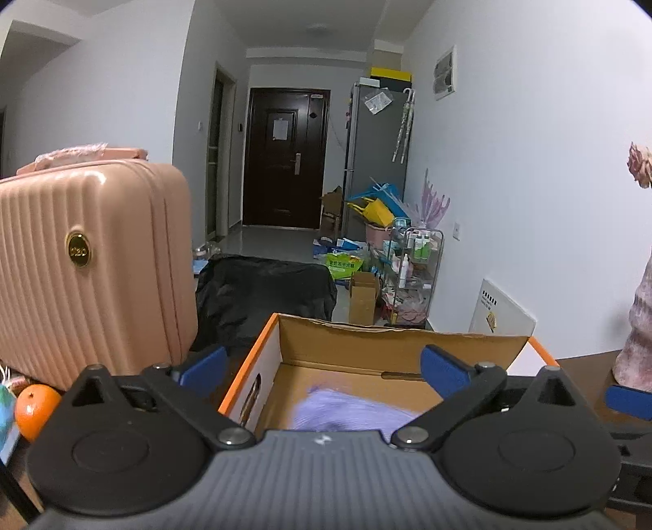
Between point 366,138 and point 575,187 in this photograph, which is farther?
point 366,138

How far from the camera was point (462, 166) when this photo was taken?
5.018 ft

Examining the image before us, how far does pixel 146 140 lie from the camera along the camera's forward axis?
2058 millimetres

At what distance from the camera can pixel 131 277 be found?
199 millimetres

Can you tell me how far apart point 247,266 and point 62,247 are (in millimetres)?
909

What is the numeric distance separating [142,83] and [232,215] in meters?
2.408

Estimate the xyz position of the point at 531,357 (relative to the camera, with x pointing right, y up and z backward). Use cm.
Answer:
(26.0, -10.7, -30.6)

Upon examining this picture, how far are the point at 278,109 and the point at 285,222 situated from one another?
5.745 feet

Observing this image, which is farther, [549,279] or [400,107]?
[400,107]

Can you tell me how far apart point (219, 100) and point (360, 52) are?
207.9 centimetres

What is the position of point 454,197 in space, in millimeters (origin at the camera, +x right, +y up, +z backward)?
(765, 443, -1647)

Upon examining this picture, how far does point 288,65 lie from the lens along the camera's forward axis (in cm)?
371.8

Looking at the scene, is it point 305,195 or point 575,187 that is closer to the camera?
point 575,187

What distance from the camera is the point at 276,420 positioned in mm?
278

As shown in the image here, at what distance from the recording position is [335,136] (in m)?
4.163

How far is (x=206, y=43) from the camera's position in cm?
216.7

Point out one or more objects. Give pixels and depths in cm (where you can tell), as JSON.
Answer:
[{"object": "cardboard box", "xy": [401, 347], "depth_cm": 34.6}, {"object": "purple knitted cloth", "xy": [351, 412]}]

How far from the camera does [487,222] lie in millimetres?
1272
